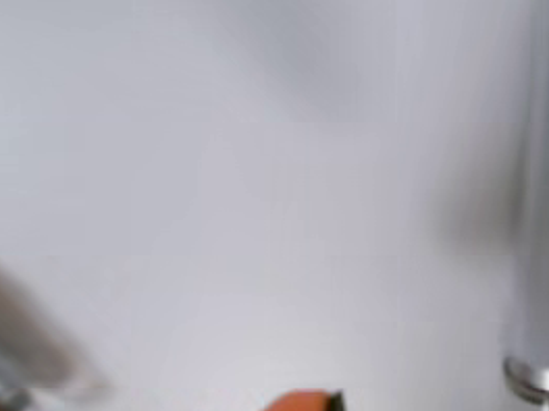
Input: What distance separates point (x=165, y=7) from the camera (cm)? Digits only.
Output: 7.5
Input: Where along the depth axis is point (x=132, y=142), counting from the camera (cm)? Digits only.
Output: 8.2
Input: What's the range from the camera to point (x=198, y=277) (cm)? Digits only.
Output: 8.9
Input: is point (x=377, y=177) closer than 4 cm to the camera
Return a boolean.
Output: false
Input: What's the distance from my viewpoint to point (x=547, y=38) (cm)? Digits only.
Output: 7.3
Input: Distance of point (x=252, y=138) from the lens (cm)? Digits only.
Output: 8.1
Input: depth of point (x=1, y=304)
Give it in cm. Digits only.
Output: 9.1
